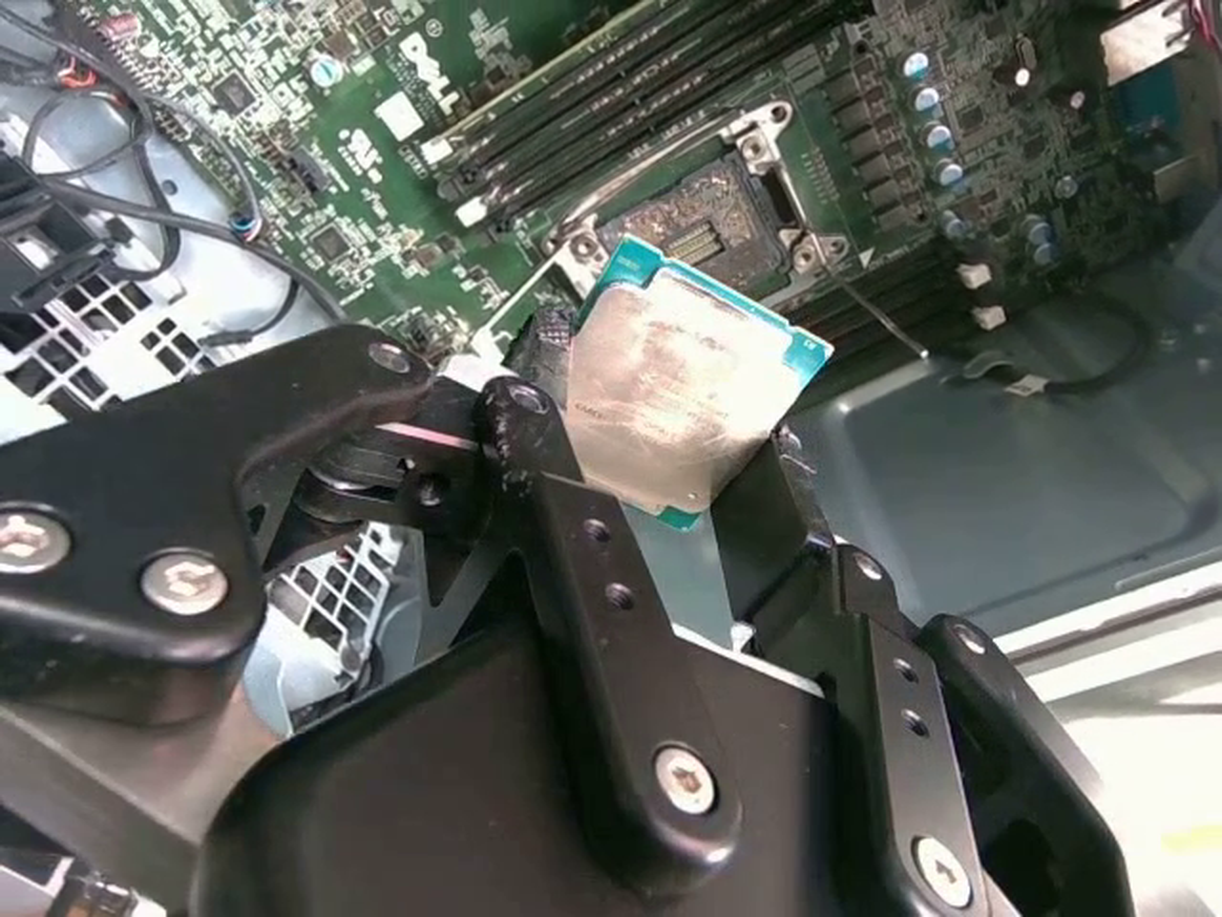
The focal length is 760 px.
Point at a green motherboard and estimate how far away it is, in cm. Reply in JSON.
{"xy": [430, 144], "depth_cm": 25.3}
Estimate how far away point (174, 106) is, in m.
0.261
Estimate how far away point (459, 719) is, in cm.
6.5
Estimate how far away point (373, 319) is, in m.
0.313
